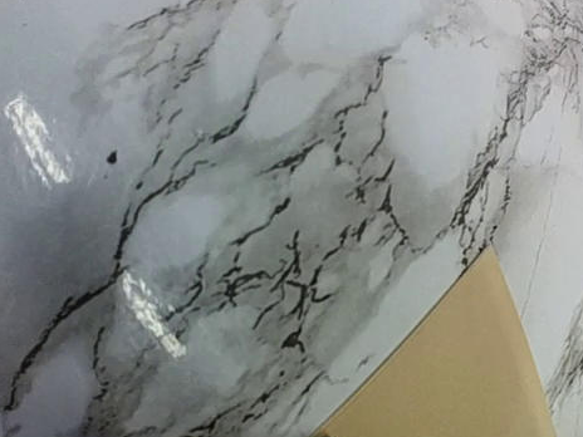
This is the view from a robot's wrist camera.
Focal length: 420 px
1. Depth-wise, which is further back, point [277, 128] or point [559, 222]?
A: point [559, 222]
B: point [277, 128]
A
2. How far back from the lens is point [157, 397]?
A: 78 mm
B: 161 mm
A
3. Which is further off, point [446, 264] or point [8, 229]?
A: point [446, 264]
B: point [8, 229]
A
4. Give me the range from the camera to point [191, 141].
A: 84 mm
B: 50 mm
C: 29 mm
A
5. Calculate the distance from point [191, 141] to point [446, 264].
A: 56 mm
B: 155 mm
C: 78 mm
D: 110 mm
C
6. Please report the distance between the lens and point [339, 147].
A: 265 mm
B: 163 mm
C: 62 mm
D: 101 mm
D
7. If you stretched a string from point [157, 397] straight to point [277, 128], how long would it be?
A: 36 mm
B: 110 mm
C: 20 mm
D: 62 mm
D
